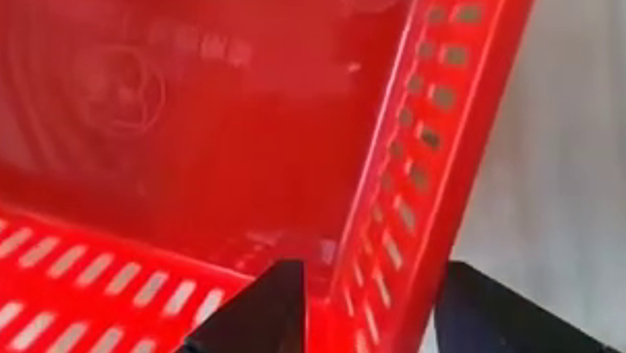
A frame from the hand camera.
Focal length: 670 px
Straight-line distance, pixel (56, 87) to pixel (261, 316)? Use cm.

10.7

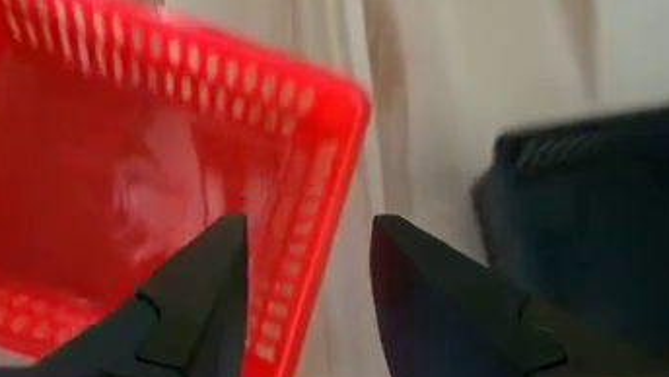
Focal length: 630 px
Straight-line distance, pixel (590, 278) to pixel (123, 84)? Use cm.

21.8

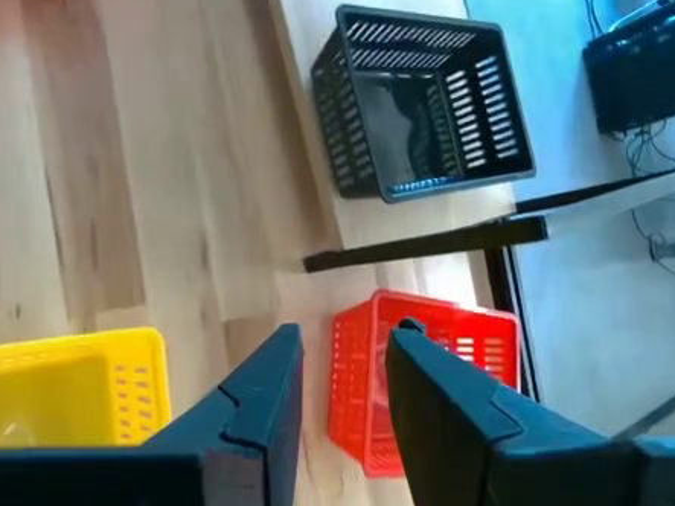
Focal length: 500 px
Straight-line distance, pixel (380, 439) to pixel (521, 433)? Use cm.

32.0

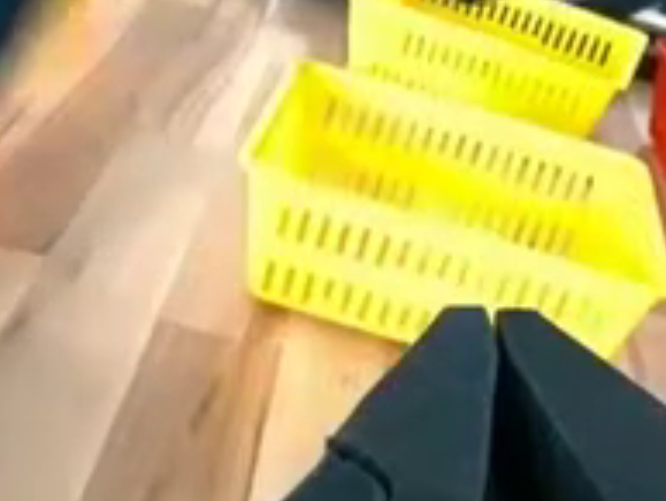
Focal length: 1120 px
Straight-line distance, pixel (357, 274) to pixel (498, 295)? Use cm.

5.0

